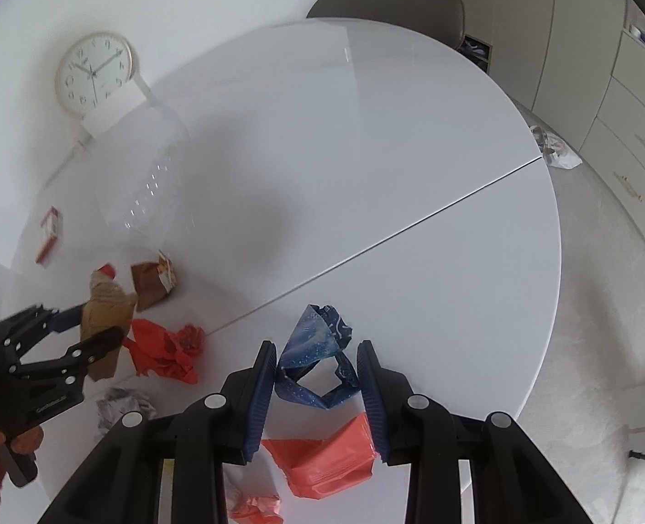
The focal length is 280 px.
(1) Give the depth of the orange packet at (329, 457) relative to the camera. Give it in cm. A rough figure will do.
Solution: 13 cm
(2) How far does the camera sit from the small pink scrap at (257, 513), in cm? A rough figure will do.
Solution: 13 cm
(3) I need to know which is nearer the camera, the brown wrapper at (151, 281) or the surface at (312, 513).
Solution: The surface at (312, 513)
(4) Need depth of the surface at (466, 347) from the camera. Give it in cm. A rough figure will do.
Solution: 18 cm
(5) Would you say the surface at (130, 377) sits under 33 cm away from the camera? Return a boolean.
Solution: True
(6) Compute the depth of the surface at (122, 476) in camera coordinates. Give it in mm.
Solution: 37 mm
